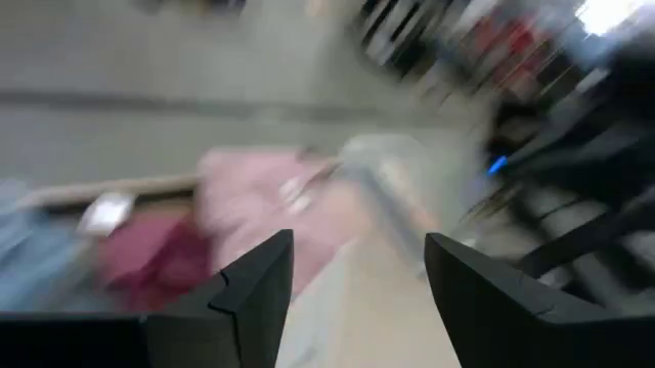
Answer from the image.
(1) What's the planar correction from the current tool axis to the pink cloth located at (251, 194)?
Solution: 12.8 cm to the left, then 12.1 cm down
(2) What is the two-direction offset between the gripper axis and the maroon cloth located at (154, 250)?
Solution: 20.0 cm to the left, then 12.9 cm down
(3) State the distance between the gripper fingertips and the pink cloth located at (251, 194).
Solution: 39.8 cm
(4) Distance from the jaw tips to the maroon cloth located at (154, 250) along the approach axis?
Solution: 21.0 cm
